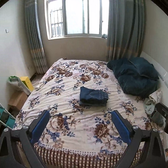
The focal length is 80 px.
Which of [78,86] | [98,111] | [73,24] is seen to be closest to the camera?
[98,111]

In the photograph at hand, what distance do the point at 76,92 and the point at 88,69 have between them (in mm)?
531

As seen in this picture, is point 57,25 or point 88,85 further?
point 57,25

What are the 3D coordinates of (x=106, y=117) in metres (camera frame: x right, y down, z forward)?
(0.219, 0.315, 0.671)

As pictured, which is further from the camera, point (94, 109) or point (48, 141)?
point (94, 109)

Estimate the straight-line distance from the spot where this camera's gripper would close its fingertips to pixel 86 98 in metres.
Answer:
0.600

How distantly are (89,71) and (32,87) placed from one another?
53.16 inches

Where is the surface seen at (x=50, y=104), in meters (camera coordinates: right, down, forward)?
(-0.364, 0.219, 0.770)

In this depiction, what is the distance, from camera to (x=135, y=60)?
3.605 feet

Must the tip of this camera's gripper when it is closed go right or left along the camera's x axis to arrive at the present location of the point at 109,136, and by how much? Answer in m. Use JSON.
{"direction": "right", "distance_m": 0.231}

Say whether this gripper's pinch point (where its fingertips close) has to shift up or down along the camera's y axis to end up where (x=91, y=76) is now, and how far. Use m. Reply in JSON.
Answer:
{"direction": "up", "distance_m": 0.151}

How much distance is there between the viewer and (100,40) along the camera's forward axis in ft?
4.795

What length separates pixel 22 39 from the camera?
121.5 cm

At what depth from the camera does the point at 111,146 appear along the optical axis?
46.3 cm

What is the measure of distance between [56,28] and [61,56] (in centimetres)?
77.4

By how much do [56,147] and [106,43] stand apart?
185.0cm

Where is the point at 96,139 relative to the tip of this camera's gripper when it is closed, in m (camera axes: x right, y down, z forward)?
(0.111, 0.402, 0.384)

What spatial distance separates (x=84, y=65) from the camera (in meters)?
1.413

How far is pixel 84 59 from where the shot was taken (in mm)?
1777

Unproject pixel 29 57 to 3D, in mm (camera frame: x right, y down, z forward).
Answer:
(-1427, -733, 1634)

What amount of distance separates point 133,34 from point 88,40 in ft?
3.235

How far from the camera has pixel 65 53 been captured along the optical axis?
1.744m

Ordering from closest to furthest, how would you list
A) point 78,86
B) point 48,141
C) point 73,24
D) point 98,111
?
1. point 48,141
2. point 98,111
3. point 78,86
4. point 73,24

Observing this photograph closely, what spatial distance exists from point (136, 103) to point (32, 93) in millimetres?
1393

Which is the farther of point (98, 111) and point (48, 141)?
point (98, 111)

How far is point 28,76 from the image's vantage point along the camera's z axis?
1.706 m

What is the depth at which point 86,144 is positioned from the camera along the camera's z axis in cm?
47.9
